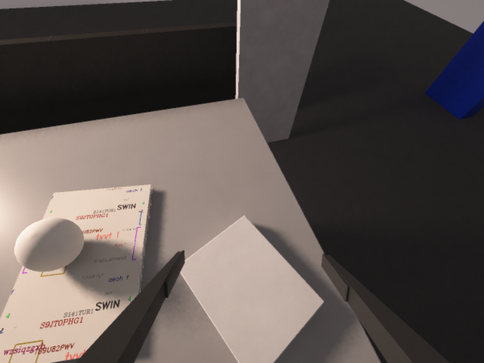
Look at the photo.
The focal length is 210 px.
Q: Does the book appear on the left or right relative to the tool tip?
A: For the book, it's left.
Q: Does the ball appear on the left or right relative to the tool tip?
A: For the ball, it's left.
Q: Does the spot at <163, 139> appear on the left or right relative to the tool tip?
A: For the spot at <163, 139>, it's left.
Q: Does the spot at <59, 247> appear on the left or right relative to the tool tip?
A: For the spot at <59, 247>, it's left.
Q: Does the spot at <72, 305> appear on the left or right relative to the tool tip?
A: For the spot at <72, 305>, it's left.
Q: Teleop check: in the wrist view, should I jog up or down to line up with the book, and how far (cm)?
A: Should be 8.3 cm down.
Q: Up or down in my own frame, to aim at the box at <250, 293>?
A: Down, toward the box.
